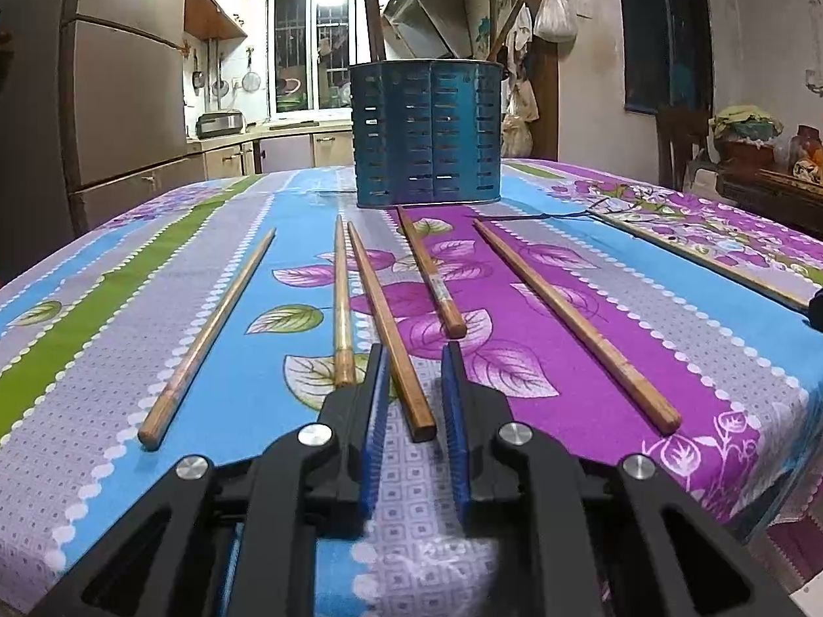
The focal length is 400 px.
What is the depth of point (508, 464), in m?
0.071
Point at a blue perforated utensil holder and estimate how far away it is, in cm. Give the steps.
Position in the image: (426, 121)
Edges: (353, 134), (500, 129)
Size in the image = sqrt((500 - 353)^2 + (134 - 129)^2) = 147 px
Actual size ≈ 14.2 cm
Depth = focal length * actual size / size in the image = 400 * 14.2 / 147 = 38.6 cm
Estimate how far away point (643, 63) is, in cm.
147.8
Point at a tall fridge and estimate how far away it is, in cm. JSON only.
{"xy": [80, 132], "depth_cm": 53.9}
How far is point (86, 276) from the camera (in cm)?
23.0
